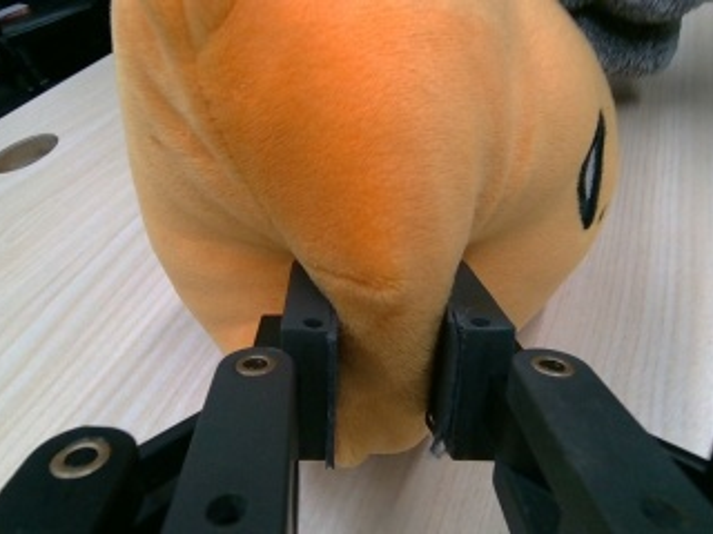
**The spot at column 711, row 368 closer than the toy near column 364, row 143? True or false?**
False.

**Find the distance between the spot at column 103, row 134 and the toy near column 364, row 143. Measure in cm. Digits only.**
30.6

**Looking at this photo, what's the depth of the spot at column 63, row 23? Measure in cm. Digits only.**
157.2

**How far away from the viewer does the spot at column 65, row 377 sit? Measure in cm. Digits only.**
17.3

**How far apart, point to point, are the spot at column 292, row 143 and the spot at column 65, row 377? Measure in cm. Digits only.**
15.2

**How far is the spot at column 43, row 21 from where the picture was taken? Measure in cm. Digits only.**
150.0

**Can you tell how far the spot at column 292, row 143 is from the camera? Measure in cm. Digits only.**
7.3

